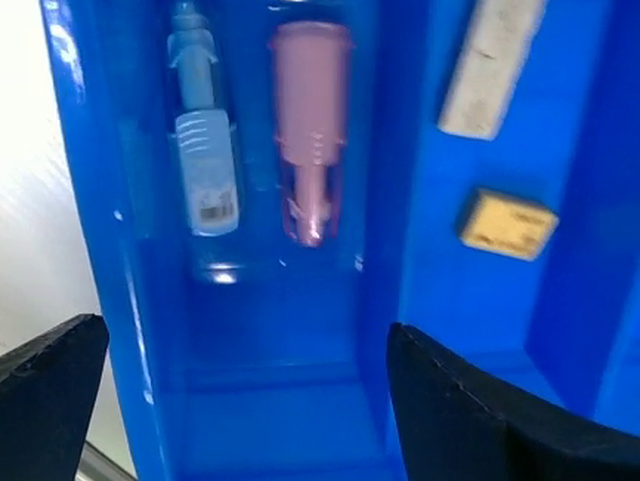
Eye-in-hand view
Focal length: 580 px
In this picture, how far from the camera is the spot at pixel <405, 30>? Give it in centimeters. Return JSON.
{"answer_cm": 19.0}

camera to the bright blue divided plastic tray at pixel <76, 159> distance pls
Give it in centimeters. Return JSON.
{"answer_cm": 13.6}

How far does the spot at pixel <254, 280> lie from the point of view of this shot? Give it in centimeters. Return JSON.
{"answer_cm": 24.8}

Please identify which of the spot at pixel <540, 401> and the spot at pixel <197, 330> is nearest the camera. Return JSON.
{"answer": "spot at pixel <540, 401>"}

